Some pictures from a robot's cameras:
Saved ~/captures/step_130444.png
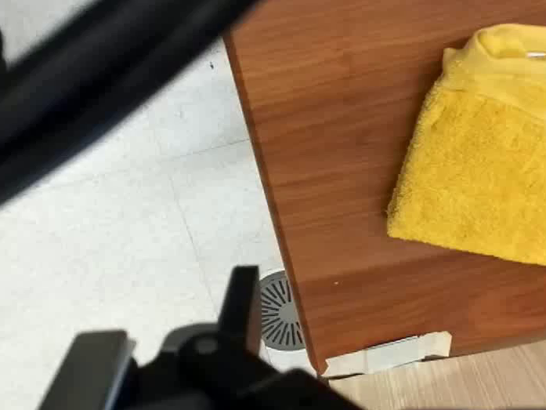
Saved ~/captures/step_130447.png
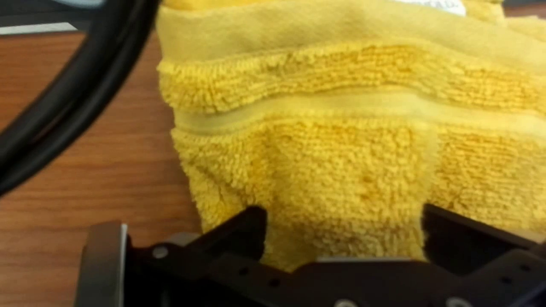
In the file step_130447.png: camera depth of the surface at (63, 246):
0.17 m.
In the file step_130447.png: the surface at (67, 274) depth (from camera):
0.17 m.
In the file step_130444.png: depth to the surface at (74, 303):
1.36 m.
